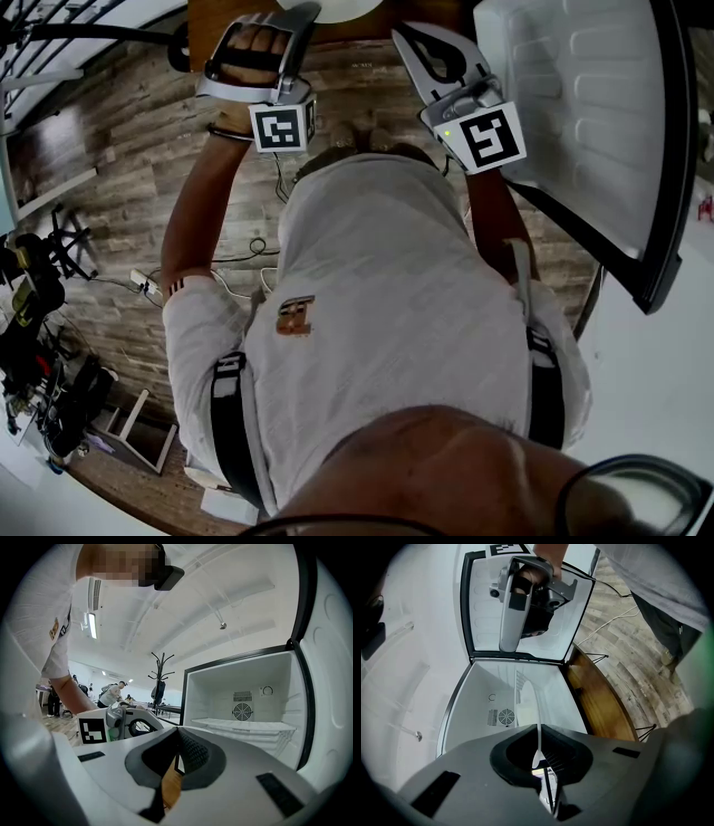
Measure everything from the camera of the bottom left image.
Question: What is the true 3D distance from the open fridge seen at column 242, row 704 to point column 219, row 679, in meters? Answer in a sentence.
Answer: The actual distance between the open fridge seen at column 242, row 704 and point column 219, row 679 is close to 0.171 m.

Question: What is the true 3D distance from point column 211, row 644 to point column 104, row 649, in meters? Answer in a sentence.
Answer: The actual distance between point column 211, row 644 and point column 104, row 649 is close to 5.849 m.

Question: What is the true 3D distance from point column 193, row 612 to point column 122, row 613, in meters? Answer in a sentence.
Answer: The actual distance between point column 193, row 612 and point column 122, row 613 is close to 2.640 m.

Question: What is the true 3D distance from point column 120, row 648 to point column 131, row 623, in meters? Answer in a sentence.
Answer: The actual distance between point column 120, row 648 and point column 131, row 623 is close to 1.877 m.

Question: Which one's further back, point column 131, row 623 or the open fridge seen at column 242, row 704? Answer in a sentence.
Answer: Of point column 131, row 623 and the open fridge seen at column 242, row 704, the more distant from the viewpoint is point column 131, row 623.

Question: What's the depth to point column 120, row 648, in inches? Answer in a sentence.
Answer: The estimated depth of point column 120, row 648 from the camera is 154.2 in.

